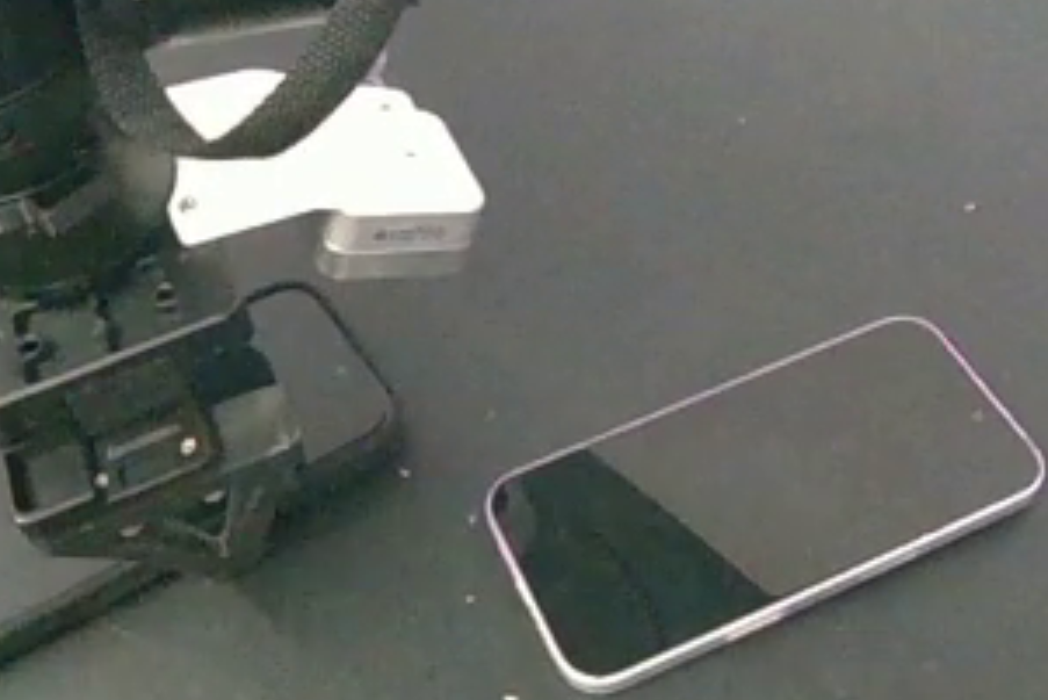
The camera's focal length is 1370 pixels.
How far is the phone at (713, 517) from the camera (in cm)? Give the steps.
True size ≈ 14.7 cm
Opposite edges: (523, 599), (994, 398)
Size in the image = sqrt((994 - 523)^2 + (599 - 398)^2) = 512 px
Distance = focal length * true size / size in the image = 1370 * 14.7 / 512 = 39.3 cm
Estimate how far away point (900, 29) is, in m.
0.52
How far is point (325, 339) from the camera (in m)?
0.43
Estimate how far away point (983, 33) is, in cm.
51.1
